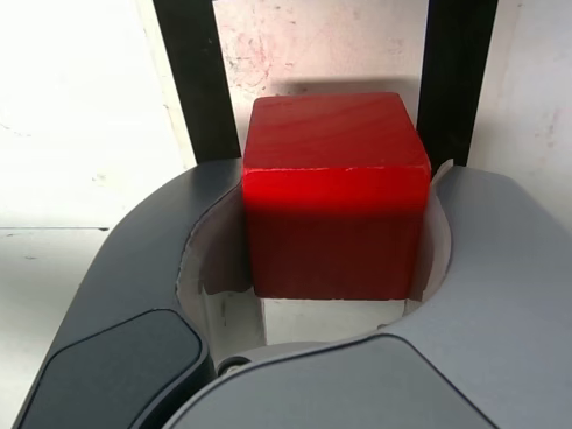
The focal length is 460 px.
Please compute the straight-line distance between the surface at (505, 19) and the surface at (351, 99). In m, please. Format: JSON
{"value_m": 0.050}
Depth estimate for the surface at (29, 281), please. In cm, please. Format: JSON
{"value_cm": 23.5}
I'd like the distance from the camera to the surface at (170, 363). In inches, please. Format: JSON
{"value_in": 2.6}
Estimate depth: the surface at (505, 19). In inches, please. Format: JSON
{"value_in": 5.1}
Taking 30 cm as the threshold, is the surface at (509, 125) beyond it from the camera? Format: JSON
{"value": false}
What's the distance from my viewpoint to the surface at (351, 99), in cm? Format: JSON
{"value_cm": 12.4}
